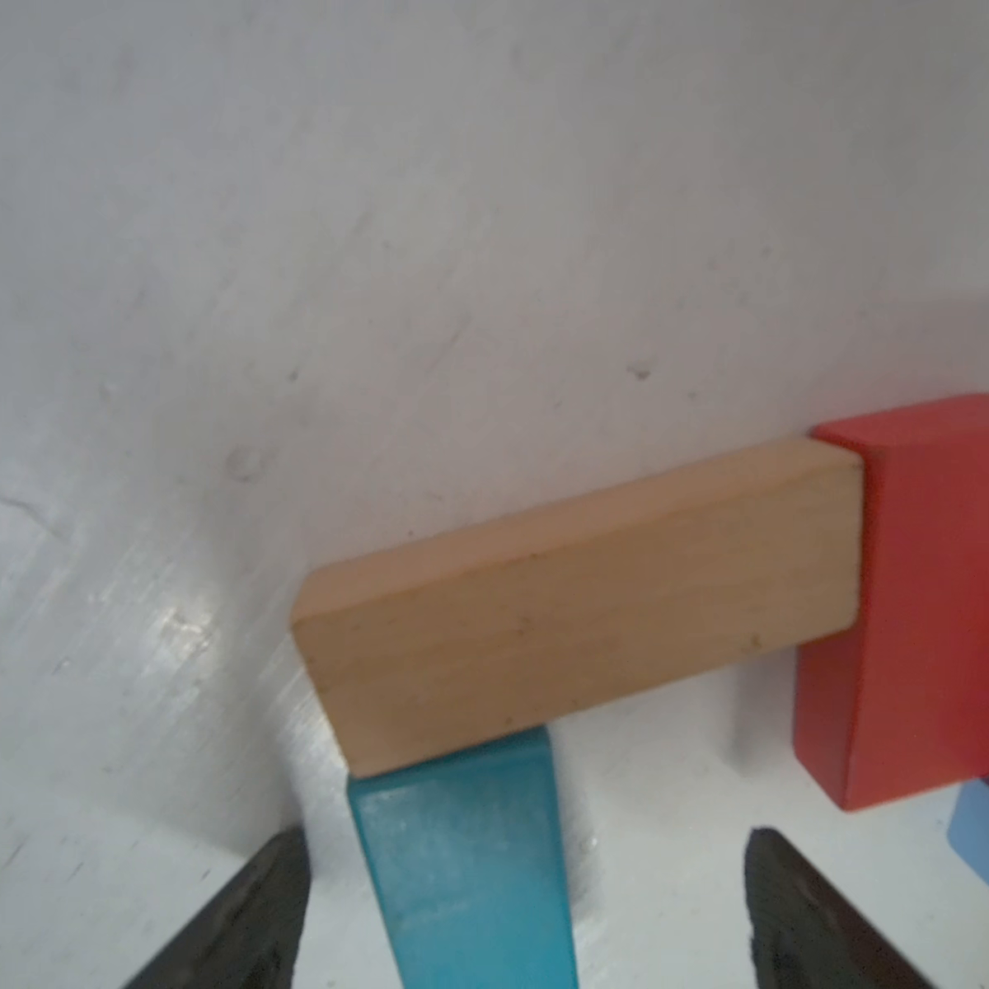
If a line-scan sensor read this frame column by column starting from the right edge, which would it capture first, the plain tan wooden block @ [469, 633] or the red rectangular block @ [903, 685]? -> the red rectangular block
In the camera image, which way should you not move to go from the plain tan wooden block @ [469, 633] toward the red rectangular block @ [903, 685], left or right? -> left
